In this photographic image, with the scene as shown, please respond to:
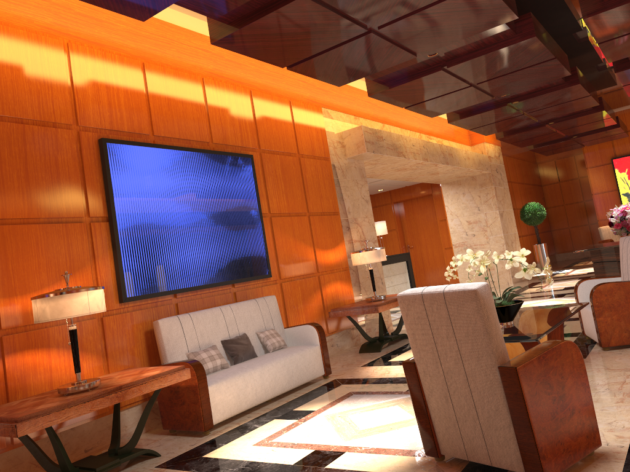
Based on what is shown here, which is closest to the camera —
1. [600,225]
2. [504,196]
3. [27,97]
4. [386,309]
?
[27,97]

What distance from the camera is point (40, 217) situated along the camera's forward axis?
4254 millimetres

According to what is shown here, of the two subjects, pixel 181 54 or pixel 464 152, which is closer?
pixel 181 54

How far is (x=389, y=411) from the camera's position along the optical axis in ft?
13.5

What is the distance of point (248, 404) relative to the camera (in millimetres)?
4650

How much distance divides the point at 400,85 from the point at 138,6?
3.81 m

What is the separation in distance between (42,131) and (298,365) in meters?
3.07

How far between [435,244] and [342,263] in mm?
8785

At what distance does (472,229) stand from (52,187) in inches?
432

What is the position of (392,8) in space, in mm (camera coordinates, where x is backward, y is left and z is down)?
(-4774, -676, -1805)

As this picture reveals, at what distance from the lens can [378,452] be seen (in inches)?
130

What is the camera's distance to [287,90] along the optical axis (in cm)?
741

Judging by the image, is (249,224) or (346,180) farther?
(346,180)

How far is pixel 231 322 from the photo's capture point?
5287 millimetres

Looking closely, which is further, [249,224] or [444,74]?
[444,74]

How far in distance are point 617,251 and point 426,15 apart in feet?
17.8

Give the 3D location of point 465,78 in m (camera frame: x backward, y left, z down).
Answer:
(-7.17, -1.98, -1.79)

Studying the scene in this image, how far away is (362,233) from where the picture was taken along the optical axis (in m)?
8.36

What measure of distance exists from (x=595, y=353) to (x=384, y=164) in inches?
208

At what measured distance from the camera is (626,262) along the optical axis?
512 cm

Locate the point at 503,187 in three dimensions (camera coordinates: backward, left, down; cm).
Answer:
(-1392, -481, -68)

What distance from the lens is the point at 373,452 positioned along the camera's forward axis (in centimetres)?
330

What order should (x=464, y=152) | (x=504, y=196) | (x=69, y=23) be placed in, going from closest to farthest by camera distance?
(x=69, y=23) → (x=464, y=152) → (x=504, y=196)
